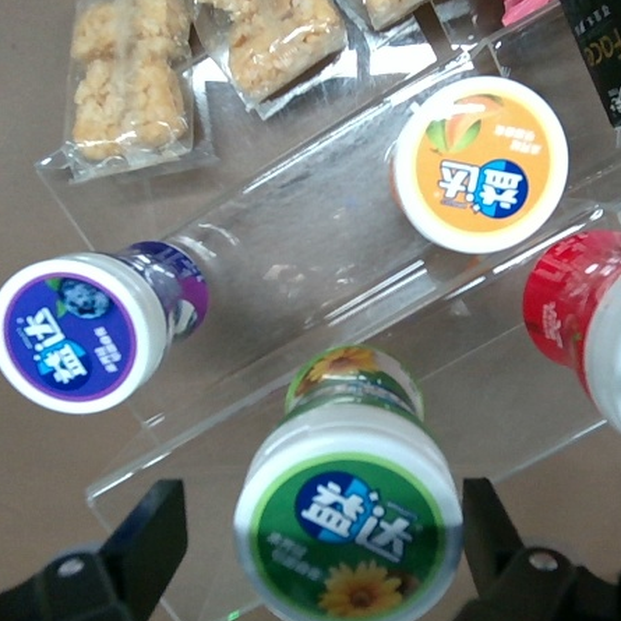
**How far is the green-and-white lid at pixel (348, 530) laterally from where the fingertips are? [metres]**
right: 0.007

